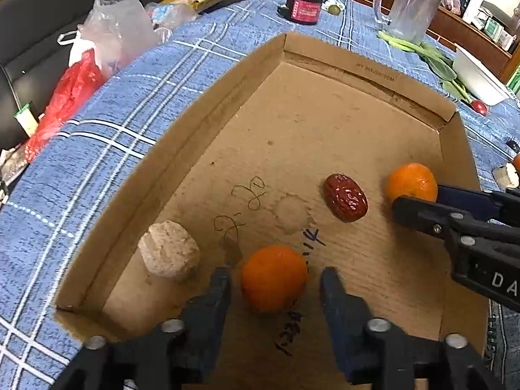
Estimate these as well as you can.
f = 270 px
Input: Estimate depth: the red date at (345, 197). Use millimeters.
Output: Approximately 153 millimeters
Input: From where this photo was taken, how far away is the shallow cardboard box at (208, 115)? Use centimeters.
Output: Approximately 17.0 centimeters
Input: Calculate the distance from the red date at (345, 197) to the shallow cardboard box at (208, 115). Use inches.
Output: Approximately 4.1 inches
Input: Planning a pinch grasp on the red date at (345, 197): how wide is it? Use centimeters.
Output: Approximately 2.3 centimeters
